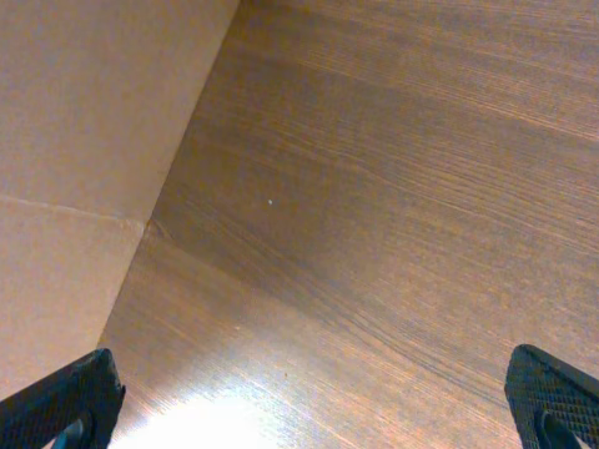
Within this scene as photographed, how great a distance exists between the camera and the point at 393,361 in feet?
1.369

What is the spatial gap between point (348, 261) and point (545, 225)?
0.201 m

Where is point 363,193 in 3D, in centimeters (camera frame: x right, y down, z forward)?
(7.3, -3.5, 45.7)

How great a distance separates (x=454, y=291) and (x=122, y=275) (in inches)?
17.48

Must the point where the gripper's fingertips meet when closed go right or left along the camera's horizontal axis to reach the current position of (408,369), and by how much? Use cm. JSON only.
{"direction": "right", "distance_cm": 10.9}

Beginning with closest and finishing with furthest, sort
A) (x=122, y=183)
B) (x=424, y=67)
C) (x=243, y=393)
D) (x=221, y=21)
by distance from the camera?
(x=424, y=67), (x=243, y=393), (x=122, y=183), (x=221, y=21)

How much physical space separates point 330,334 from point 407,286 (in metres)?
0.102

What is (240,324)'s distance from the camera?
0.497m

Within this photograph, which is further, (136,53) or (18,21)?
(136,53)

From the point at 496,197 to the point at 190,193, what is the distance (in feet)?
1.248

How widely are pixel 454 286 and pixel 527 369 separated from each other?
33.8cm

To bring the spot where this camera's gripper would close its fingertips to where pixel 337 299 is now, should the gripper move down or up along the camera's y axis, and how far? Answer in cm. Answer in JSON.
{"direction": "down", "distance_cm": 5.0}

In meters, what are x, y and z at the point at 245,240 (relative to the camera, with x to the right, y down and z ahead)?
(-0.067, 0.020, 0.512)

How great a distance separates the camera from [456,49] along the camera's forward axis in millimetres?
439

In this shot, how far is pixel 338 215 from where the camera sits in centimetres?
46.6

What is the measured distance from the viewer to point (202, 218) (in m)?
0.543

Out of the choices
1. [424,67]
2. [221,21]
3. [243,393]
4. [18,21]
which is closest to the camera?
[18,21]

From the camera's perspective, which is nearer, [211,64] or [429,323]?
[429,323]

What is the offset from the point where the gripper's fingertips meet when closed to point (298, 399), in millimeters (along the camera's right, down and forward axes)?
(-4, 163, 359)

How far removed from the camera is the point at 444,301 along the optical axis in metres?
0.405

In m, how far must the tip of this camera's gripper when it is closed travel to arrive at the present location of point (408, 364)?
0.352

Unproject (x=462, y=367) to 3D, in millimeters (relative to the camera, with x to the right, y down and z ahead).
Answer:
(160, 141, 389)

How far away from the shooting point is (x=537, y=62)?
0.402m

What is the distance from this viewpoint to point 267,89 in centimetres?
53.3

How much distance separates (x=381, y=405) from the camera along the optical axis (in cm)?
41.6

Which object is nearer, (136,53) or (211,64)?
(136,53)

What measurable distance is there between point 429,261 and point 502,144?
0.141m
